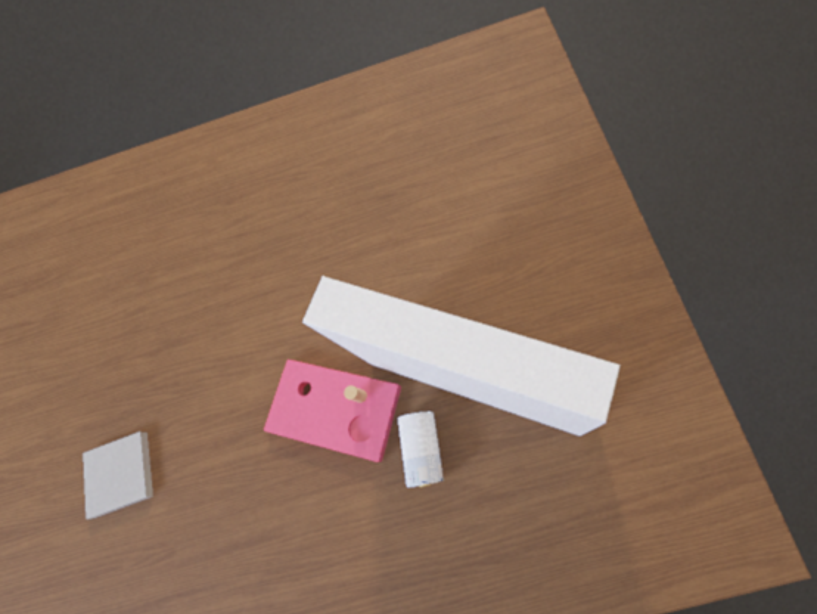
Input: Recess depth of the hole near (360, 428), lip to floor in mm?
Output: 6
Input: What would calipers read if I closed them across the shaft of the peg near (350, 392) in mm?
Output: 12
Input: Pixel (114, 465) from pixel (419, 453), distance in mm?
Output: 328
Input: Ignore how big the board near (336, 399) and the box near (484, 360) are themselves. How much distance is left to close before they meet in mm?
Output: 11
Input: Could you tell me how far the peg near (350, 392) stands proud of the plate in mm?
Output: 30
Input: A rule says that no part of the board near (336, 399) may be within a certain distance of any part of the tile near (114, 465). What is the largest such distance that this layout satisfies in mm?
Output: 134
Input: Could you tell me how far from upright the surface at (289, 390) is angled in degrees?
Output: 89
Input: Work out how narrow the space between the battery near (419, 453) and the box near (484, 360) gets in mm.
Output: 25
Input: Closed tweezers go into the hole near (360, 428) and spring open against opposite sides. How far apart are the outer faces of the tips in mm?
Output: 25
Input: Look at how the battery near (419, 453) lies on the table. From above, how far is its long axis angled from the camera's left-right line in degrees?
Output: 82
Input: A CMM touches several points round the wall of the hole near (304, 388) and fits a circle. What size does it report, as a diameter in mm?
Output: 15
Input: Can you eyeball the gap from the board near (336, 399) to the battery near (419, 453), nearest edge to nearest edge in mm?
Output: 11
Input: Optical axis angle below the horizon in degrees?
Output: 68
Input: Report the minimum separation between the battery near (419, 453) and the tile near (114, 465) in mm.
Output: 268
